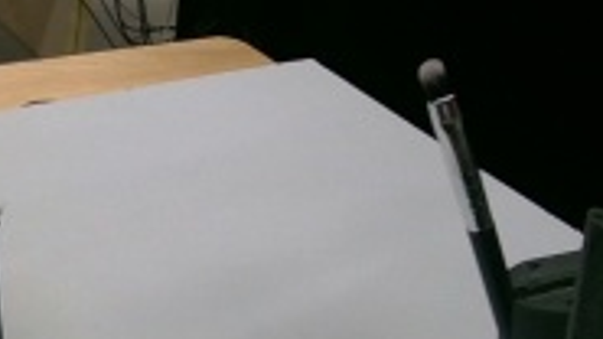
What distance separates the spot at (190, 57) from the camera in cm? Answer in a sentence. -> That's 63.8cm.
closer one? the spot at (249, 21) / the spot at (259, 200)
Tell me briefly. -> Should be the spot at (259, 200).
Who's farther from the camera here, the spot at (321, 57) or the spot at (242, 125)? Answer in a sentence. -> The spot at (321, 57) is deeper.
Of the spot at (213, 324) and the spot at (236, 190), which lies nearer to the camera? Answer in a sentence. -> That's the spot at (213, 324).
